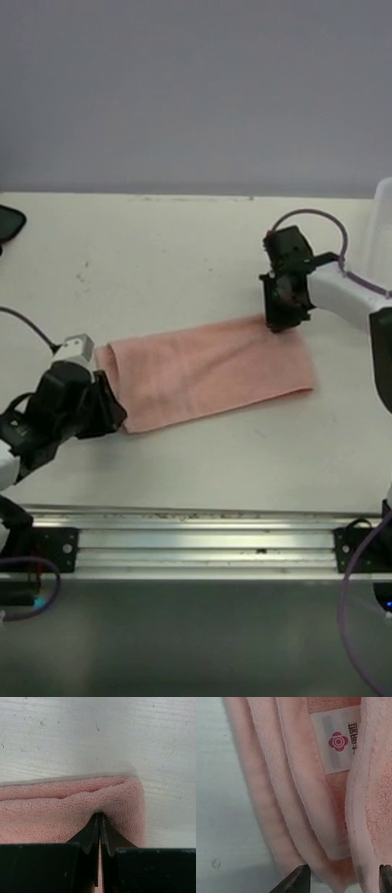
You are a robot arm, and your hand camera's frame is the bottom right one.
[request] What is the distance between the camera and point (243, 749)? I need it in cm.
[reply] Estimated at 16.9 centimeters.
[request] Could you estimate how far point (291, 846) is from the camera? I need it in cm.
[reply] The depth is 17.4 centimeters.
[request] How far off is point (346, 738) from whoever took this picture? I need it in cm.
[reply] About 16.2 centimeters from the camera.
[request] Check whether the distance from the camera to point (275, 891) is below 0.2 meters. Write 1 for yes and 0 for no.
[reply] 1
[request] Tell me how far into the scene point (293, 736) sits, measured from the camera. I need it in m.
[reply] Somewhere near 0.159 meters.
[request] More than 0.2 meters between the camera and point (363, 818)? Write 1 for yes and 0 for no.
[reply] 0
